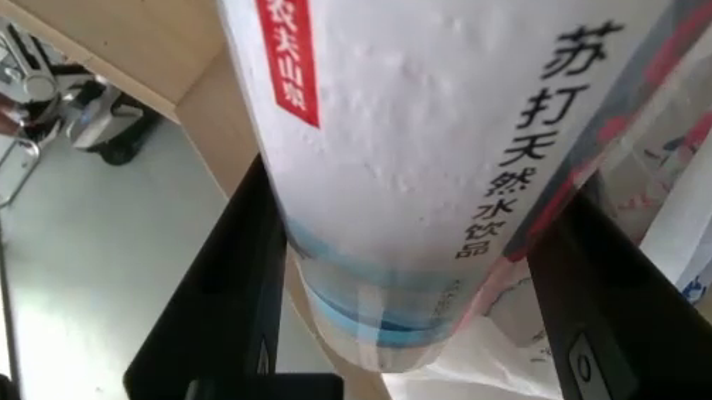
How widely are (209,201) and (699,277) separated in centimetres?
182.9

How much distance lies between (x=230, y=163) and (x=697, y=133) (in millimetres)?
413

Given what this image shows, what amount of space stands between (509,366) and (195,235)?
1743mm

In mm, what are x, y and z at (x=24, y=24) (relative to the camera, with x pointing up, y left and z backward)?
(184, 348, -467)

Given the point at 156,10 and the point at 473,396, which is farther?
the point at 156,10

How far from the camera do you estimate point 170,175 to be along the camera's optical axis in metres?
2.05

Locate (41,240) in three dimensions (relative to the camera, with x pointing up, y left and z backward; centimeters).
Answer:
(-21.8, 168.6, -245.1)

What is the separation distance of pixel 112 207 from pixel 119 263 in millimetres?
354

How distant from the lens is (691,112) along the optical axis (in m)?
0.28

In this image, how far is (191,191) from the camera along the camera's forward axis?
6.349ft

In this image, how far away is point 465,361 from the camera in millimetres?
214

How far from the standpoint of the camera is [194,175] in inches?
78.37

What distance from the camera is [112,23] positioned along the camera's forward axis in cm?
50.7

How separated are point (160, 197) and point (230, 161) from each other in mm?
1689

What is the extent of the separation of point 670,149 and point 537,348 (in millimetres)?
158

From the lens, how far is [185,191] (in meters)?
1.95

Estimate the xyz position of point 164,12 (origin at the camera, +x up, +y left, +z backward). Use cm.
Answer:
(22.3, 22.7, -52.8)

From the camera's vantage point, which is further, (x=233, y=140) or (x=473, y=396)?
(x=233, y=140)

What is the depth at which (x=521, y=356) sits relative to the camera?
21.1 centimetres

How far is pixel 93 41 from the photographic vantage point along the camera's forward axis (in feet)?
1.67
